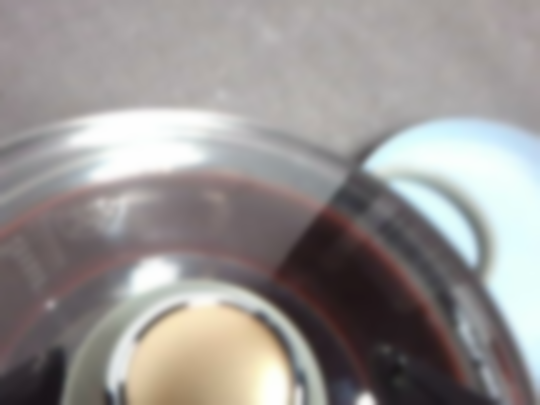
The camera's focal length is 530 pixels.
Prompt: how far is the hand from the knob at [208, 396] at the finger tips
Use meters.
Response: 0.013 m

